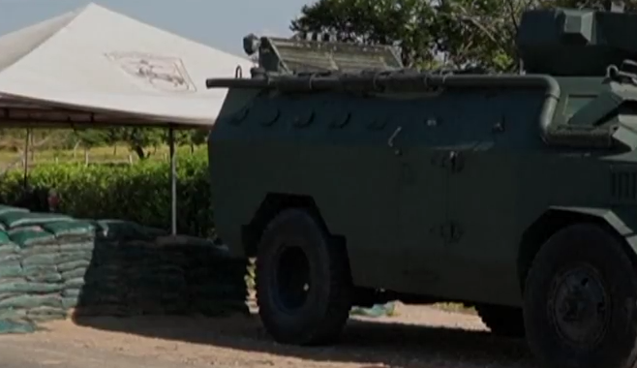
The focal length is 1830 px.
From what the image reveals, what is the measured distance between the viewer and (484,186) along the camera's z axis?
13221mm

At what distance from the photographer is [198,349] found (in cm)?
1480

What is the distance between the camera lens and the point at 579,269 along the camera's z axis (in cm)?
1242

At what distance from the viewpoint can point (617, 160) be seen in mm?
12168

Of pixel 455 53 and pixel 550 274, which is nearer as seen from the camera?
pixel 550 274

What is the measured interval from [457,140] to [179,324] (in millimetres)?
4179

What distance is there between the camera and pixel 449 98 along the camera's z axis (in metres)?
13.8

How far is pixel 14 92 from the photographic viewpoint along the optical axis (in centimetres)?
1616

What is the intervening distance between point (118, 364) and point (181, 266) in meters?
3.84

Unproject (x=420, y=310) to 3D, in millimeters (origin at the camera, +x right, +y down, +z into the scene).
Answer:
(1051, 1301, 18848)

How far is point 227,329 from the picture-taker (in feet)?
54.0

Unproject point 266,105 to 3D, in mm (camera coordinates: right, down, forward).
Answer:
(-441, -673, 15697)

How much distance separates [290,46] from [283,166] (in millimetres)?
1799

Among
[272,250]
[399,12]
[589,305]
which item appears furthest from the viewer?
[399,12]

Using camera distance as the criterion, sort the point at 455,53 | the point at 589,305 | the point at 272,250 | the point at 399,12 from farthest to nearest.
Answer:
the point at 399,12 → the point at 455,53 → the point at 272,250 → the point at 589,305

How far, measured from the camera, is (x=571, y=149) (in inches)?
495

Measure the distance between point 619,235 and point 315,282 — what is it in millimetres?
3433

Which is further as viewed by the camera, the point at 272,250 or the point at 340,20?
the point at 340,20

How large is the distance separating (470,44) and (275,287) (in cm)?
1040

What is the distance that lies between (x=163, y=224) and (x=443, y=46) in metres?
5.13

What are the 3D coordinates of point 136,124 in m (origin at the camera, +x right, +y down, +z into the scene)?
(-1.85, -0.60, 18.74)

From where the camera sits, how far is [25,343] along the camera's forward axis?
15.0m

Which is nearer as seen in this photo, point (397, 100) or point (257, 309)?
point (397, 100)
